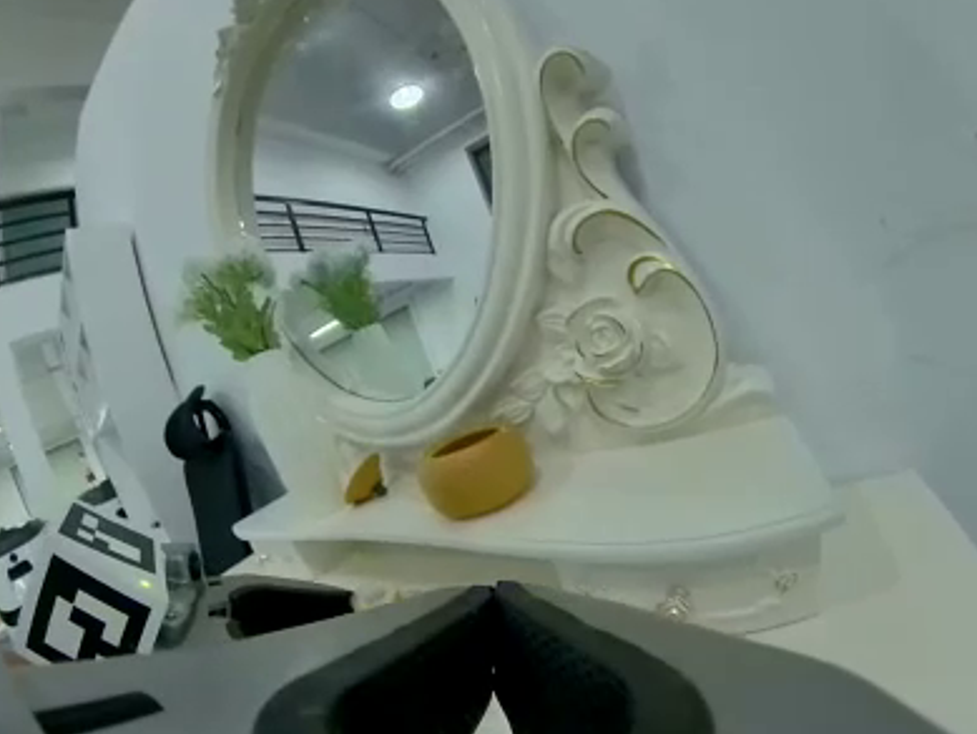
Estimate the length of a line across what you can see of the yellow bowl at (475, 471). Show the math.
Real size ≈ 9.2 cm
Edges: (426, 496), (530, 452)
Size in pixels = √((530 - 426)² + (496 - 452)²) = 113 px
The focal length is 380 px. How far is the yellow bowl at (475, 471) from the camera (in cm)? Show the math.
Distance = focal length × real size / size in pixels = 380 × 9.2 / 113 = 30.9 cm
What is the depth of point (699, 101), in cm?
23.4
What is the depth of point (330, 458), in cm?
43.4
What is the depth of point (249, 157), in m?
0.469
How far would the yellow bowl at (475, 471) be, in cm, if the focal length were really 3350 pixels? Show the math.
Distance = focal length × real size / size in pixels = 3350 × 9.2 / 113 = 272.7 cm
